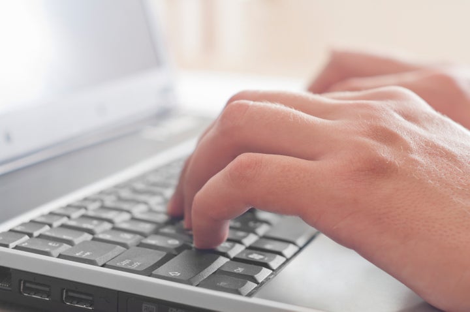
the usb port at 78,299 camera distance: 298 mm
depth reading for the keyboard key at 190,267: 304 mm
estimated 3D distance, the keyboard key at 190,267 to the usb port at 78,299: 38 mm
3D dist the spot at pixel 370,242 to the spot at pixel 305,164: 34 mm
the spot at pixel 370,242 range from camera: 292 mm
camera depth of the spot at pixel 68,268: 297 mm
